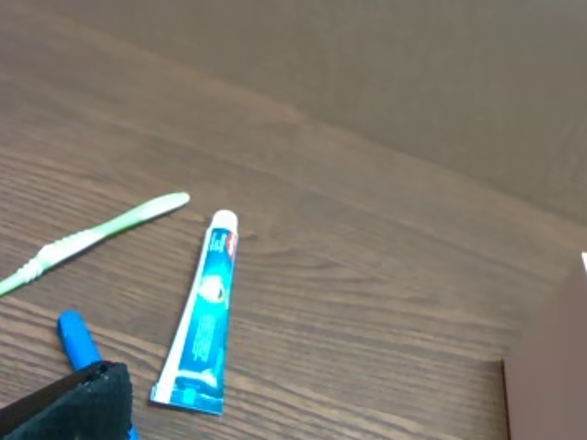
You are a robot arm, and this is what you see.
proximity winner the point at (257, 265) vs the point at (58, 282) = point at (58, 282)
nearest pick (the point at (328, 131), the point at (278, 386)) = point at (278, 386)
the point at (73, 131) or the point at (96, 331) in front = point at (96, 331)
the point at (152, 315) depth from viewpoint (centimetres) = 32
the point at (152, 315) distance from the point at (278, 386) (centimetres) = 8
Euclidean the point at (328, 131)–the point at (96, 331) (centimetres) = 35
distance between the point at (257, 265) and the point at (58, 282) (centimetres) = 12
